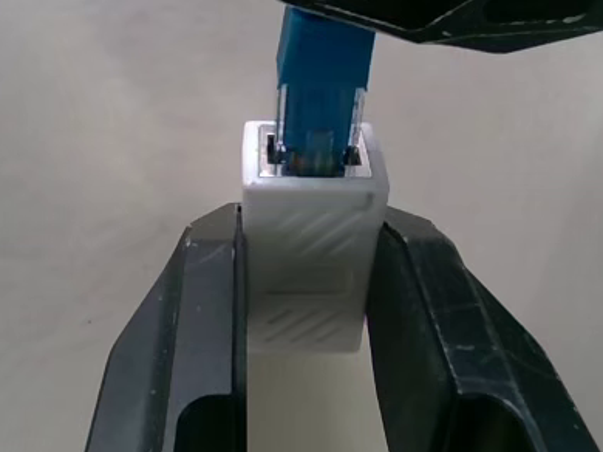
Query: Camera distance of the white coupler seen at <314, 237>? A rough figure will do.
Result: 0.09 meters
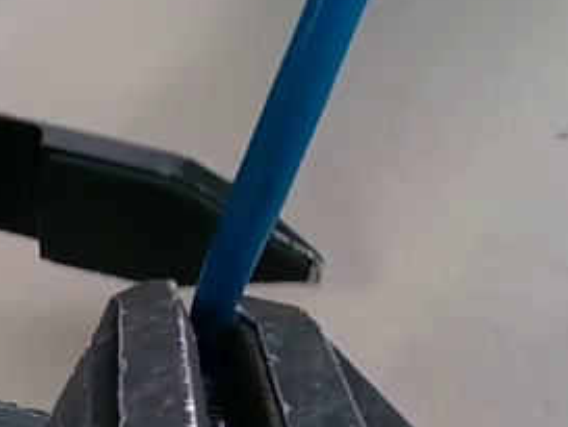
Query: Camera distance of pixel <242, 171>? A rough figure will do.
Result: 0.09 meters
